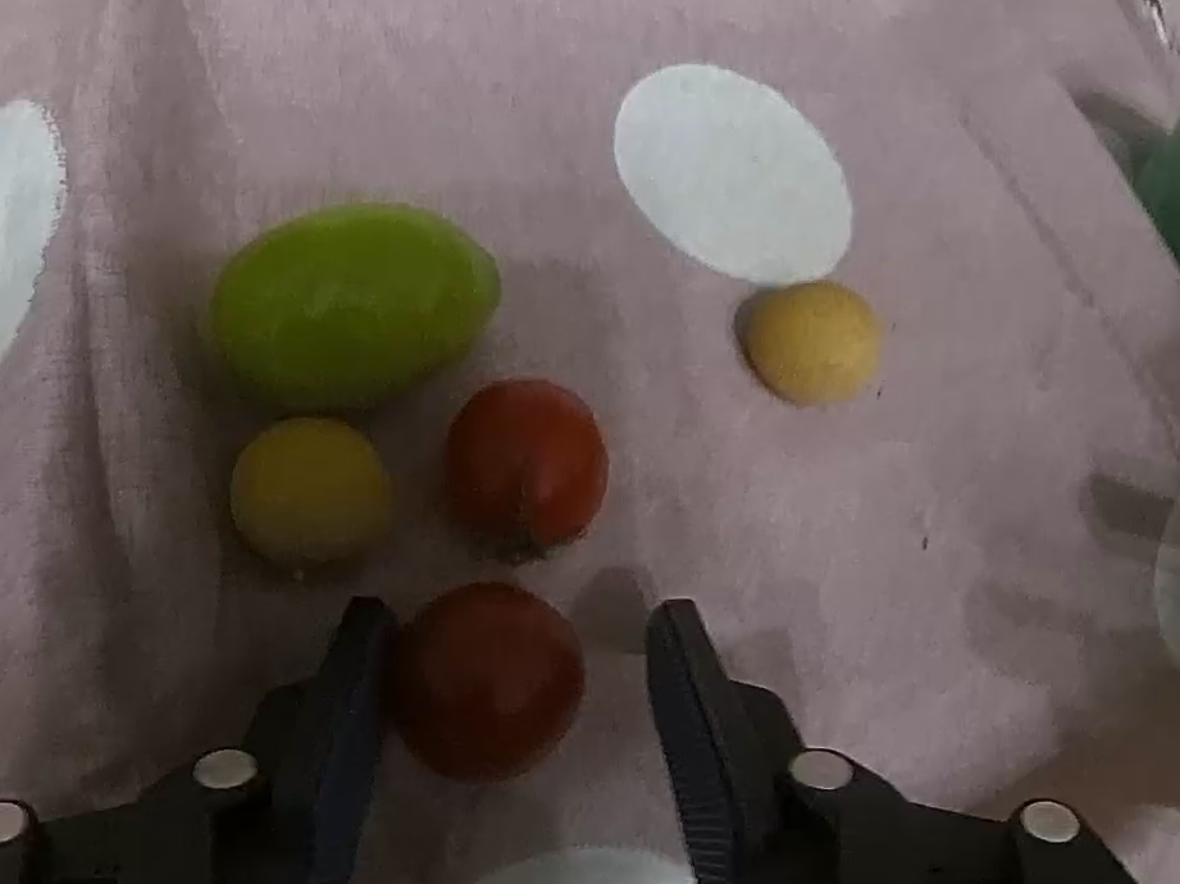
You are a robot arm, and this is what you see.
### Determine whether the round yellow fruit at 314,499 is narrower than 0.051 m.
Yep.

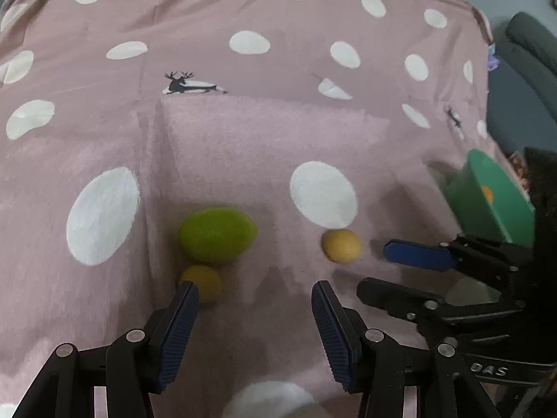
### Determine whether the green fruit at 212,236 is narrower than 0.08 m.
Yep.

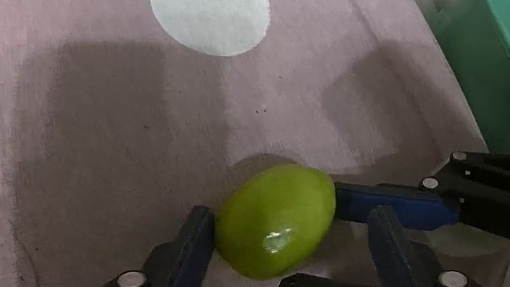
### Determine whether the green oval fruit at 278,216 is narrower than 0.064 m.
Yep.

